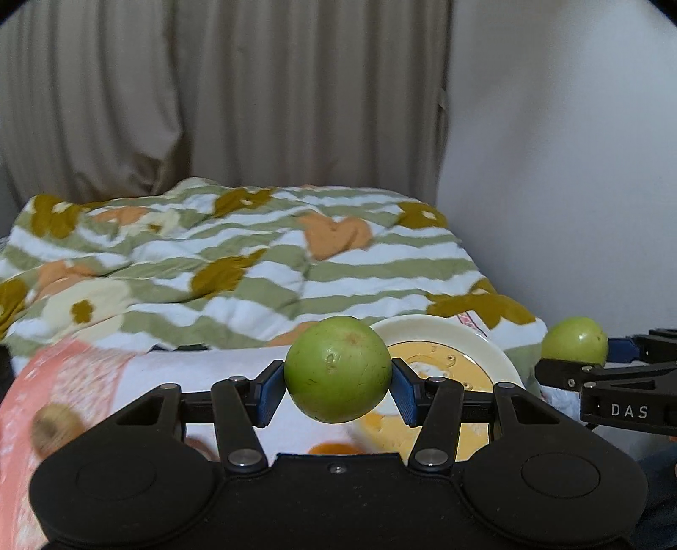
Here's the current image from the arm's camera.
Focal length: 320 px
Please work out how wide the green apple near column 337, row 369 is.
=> 0.048 metres
